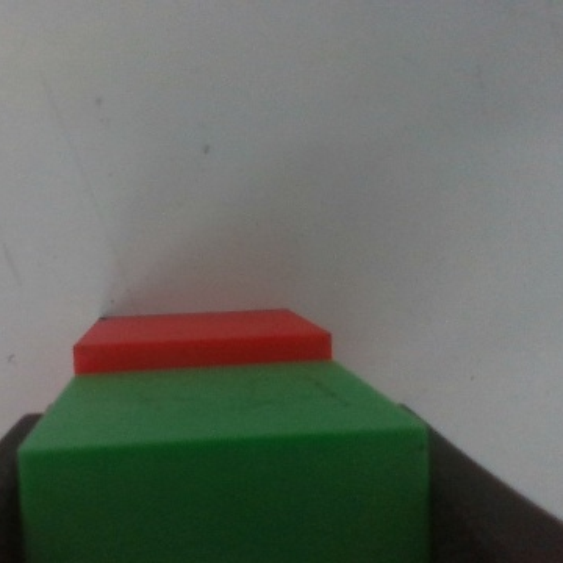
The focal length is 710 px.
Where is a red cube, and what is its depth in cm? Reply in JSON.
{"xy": [204, 338], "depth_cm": 15.2}
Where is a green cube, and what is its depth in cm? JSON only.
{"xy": [227, 460], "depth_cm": 8.6}
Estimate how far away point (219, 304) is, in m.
0.179
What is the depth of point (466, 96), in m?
0.177
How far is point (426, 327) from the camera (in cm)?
18.0
